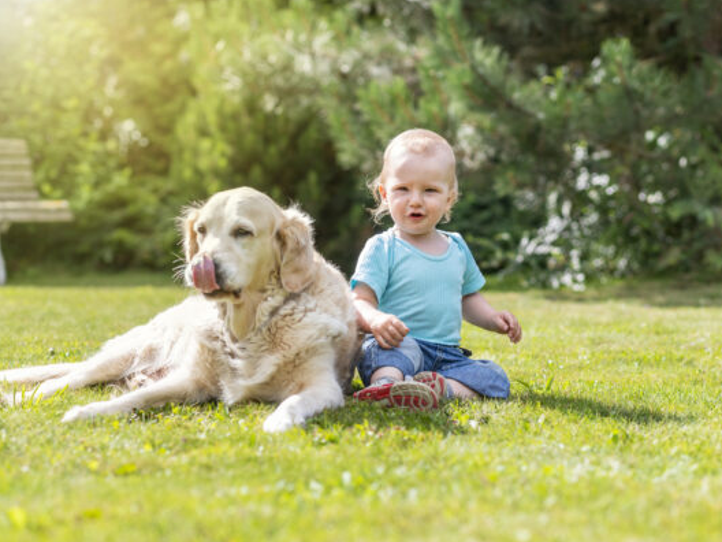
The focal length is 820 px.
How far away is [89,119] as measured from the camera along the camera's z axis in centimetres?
1377

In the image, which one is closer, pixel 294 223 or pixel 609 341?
pixel 294 223

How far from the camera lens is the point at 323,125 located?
39.4 feet

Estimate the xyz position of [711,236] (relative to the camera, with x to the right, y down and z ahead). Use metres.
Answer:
(4.26, -0.42, 10.00)

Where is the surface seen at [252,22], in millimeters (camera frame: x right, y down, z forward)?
(-1561, -3562, 11776)

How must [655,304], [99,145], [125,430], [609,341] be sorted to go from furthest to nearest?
[99,145], [655,304], [609,341], [125,430]

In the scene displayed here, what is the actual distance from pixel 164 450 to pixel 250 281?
103 centimetres

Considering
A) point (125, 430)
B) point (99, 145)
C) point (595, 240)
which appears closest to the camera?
point (125, 430)

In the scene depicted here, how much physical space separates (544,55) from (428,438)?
28.4ft

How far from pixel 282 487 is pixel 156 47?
526 inches

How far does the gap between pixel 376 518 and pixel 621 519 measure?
2.13 feet

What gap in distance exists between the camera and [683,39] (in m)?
10.0

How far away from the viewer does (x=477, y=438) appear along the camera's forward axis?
3092 millimetres

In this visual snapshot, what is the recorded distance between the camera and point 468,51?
8572mm

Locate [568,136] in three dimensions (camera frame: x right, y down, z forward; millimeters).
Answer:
(2240, -1456, 8902)

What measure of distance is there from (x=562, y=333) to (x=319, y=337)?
122 inches

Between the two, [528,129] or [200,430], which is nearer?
[200,430]

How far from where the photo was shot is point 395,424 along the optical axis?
10.7ft

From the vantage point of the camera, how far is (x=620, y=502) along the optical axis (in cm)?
231

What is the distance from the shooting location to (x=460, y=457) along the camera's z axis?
9.17 ft

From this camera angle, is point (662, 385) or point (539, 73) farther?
point (539, 73)

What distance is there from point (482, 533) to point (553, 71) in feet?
31.8

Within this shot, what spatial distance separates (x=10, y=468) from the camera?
2.62 meters
